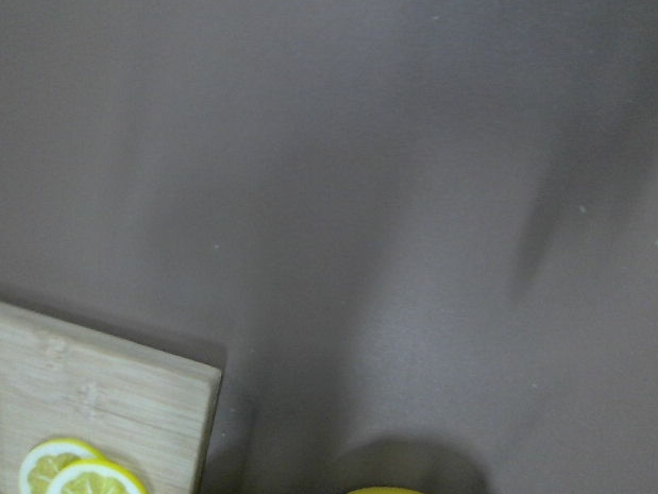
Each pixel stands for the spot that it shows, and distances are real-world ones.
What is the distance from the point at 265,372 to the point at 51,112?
0.168 m

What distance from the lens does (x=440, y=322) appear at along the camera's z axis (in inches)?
9.45

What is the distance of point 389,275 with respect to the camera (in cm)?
24.0

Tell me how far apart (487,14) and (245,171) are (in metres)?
0.128

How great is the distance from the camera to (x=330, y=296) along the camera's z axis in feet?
0.808

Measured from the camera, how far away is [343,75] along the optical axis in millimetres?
220

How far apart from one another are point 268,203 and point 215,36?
0.259ft

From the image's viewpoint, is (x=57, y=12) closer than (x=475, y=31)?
No

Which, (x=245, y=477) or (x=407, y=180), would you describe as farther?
(x=245, y=477)

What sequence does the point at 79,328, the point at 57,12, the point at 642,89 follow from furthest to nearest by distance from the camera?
the point at 79,328 > the point at 57,12 > the point at 642,89

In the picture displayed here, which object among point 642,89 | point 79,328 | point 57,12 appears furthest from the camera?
point 79,328

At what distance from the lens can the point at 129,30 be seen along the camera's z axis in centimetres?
22.8

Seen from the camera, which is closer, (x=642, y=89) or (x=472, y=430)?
(x=642, y=89)

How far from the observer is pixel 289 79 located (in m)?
0.225

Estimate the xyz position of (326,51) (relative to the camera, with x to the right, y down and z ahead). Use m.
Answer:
(-0.001, -0.087, 0.218)

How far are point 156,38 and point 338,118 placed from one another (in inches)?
3.59

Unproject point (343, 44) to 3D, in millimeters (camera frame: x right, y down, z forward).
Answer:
(7, -89, 216)

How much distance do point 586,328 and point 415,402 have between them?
0.291ft

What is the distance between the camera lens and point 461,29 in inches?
8.19

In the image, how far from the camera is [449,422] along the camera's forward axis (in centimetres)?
24.6

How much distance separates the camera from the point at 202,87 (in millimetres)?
231

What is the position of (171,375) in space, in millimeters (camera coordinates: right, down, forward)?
(-78, 64, 243)

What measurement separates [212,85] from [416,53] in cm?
9.4
